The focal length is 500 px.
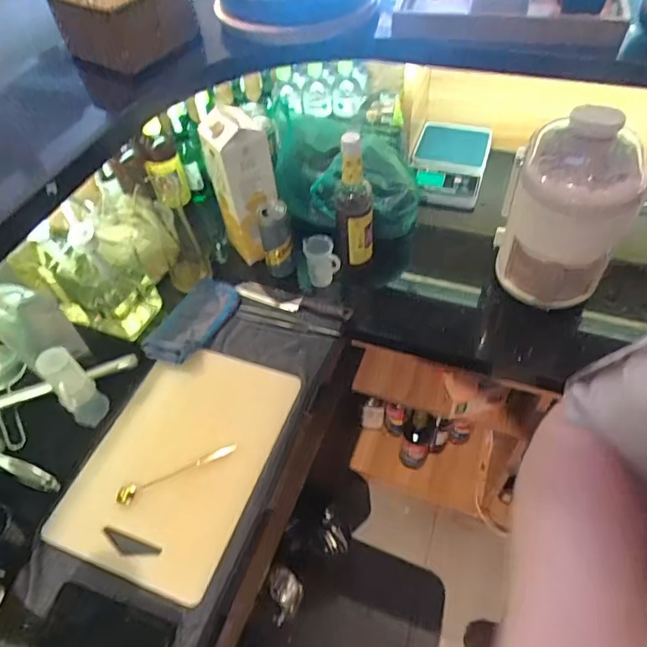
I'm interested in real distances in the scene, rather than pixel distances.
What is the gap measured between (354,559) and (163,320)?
2.808 ft

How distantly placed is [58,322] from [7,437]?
0.646ft

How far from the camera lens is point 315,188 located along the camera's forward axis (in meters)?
0.925

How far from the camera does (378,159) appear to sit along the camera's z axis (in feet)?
3.065

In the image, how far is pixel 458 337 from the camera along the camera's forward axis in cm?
104.6

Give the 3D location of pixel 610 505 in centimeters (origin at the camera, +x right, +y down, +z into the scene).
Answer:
(17.4, 11.1, 30.5)

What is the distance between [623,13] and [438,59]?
288mm

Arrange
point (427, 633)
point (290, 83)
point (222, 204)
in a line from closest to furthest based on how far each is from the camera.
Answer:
point (222, 204)
point (290, 83)
point (427, 633)

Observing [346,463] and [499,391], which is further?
[346,463]

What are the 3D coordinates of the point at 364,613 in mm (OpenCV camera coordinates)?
(104, 741, 1289)

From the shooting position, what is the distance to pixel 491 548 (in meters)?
1.395

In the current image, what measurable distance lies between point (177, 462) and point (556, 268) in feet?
2.157

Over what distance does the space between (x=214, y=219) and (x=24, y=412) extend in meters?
0.586

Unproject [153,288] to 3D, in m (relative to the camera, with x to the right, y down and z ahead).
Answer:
(-0.319, -0.065, 0.947)

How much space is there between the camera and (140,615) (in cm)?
62.5

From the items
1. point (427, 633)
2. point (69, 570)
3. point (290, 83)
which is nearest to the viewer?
point (69, 570)

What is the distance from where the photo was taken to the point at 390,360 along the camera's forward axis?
3.515 ft

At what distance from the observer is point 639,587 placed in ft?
0.941

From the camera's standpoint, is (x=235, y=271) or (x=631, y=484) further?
(x=235, y=271)

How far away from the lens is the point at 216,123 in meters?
0.805

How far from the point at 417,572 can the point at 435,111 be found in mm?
1166

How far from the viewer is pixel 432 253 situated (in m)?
0.999

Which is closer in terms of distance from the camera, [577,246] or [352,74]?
[577,246]
